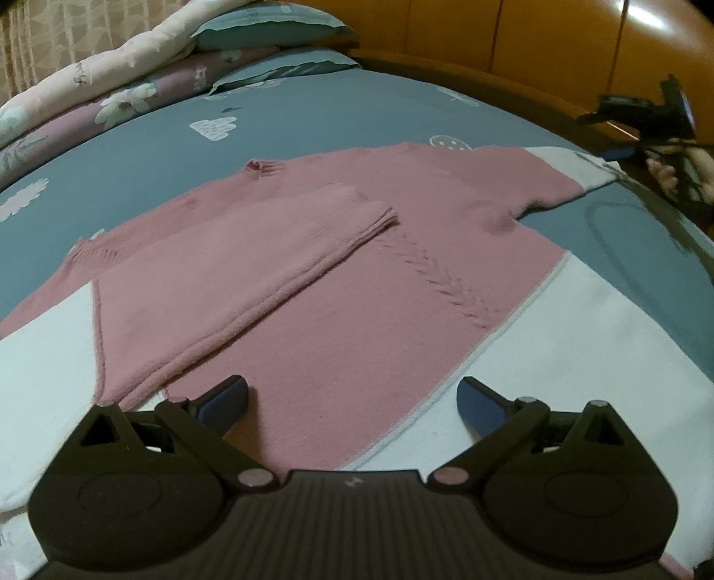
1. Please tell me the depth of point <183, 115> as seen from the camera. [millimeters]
approx. 504mm
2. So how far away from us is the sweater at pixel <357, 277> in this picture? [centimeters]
approx. 20.0cm
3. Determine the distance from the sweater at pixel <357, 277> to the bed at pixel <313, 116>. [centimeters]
approx. 36.1cm
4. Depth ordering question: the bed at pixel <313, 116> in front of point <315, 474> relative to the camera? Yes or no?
no
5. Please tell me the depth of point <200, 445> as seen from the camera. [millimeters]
approx. 69mm
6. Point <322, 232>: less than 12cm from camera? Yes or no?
no
